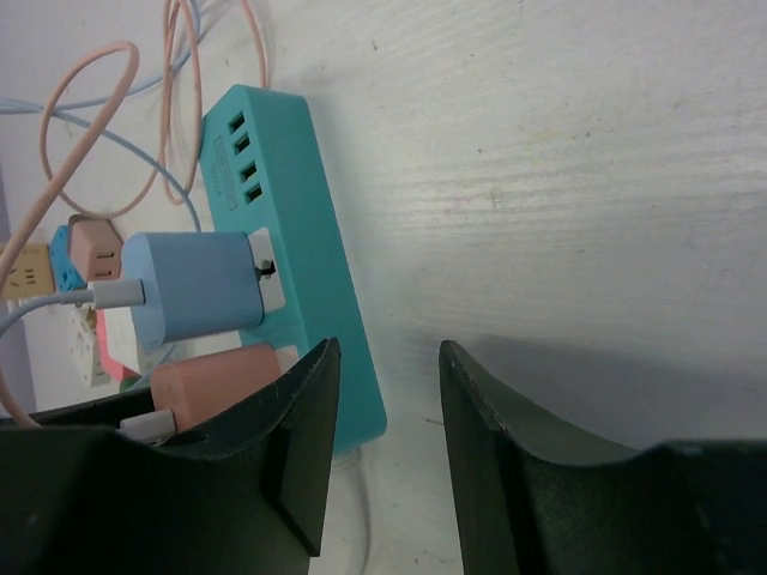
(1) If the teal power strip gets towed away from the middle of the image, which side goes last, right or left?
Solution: right
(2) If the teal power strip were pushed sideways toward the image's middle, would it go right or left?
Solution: right
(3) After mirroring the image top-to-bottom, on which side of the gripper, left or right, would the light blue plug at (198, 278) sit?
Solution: left
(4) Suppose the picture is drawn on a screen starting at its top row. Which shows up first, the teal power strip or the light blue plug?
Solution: the teal power strip
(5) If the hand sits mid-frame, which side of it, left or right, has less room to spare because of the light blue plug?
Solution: left
